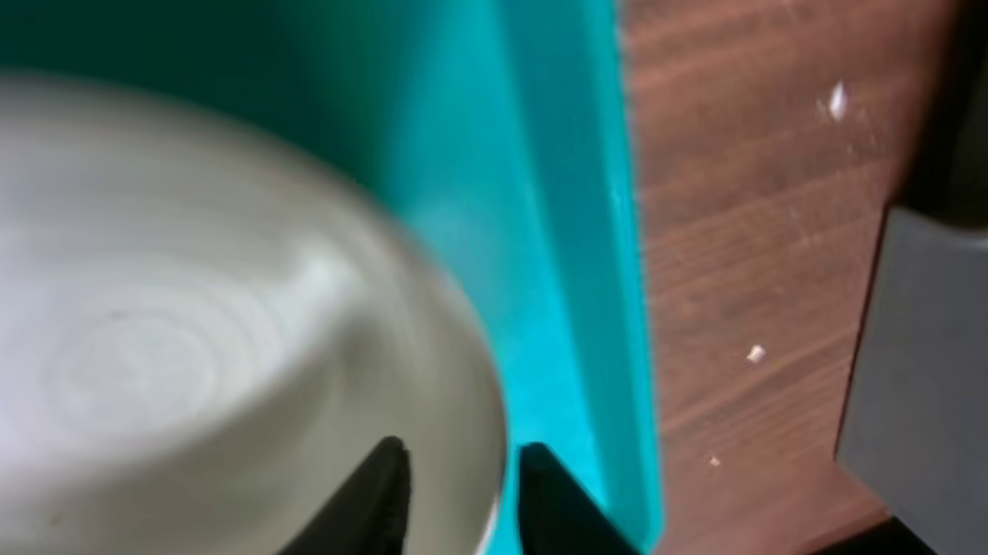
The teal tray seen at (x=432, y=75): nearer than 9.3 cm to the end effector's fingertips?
yep
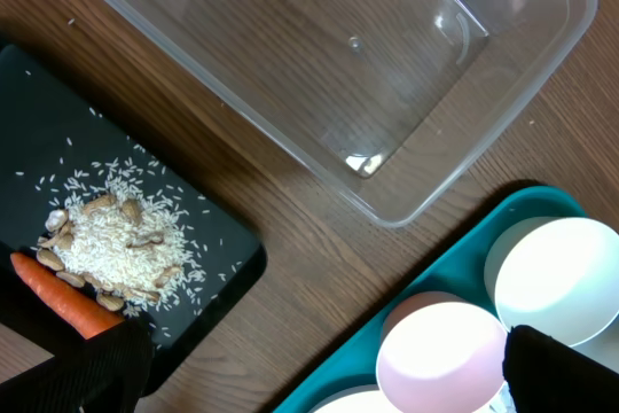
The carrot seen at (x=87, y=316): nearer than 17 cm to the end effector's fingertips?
nope
